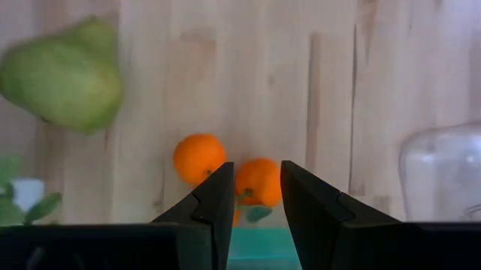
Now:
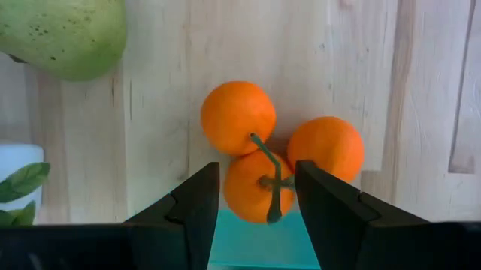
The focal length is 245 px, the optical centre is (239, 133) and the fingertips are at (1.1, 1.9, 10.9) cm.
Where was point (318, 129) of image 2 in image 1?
[254, 167]
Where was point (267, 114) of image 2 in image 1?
[220, 156]
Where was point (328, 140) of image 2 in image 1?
[261, 174]
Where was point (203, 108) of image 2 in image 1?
[174, 153]
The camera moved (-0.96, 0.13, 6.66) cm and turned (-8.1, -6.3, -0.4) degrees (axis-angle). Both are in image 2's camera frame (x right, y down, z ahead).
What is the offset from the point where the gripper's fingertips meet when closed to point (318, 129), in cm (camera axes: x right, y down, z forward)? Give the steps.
Match in image 1: (254, 167)
Lens distortion: small
Without the rotation = (254, 167) rotated by (8.1, 6.3, 0.4) degrees = (281, 133)
Shift in x = 281 - 318 = -37 px
Pixels from centre = 281 - 239 = 42 px
Depth = (focal length × move right - pixels from centre × move ahead) / shift = (245 × (-0.96) - 42 × 6.66) / (-37) = (-235.2 - 279.72) / (-37) = -514.92 / (-37) = 13.9 cm
Right of the camera = (x - centre x) × depth / focal length = (318 - 239) × 13.9 / 245 = 4.5 cm
Down from the camera = (y - centre y) × depth / focal length = (129 - 133) × 13.9 / 245 = -0.2 cm
From the fingertips = (right, down, depth) - fingertips = (4.5, -0.2, 13.9) - (1.1, 1.9, 10.9) = (3.4, -2.1, 3.0) cm
Would closing now pinch that exact spot? no
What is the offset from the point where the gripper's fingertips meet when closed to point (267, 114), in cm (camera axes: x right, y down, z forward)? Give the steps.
Match in image 1: (220, 156)
Lens distortion: small
Without the rotation = (220, 156) rotated by (8.1, 6.3, 0.4) degrees = (247, 121)
Shift in x = 247 - 267 = -20 px
Pixels from centre = 247 - 239 = 8 px
Depth = (focal length × move right - pixels from centre × move ahead) / shift = (245 × (-0.96) - 8 × 6.66) / (-20) = (-235.2 - 53.28) / (-20) = -288.48 / (-20) = 14.4 cm
Right of the camera = (x - centre x) × depth / focal length = (267 - 239) × 14.4 / 245 = 1.6 cm
Down from the camera = (y - centre y) × depth / focal length = (114 - 133) × 14.4 / 245 = -1.1 cm
From the fingertips = (right, down, depth) - fingertips = (1.6, -1.1, 14.4) - (1.1, 1.9, 10.9) = (0.5, -3.0, 3.5) cm
Would closing now pinch that exact spot? no
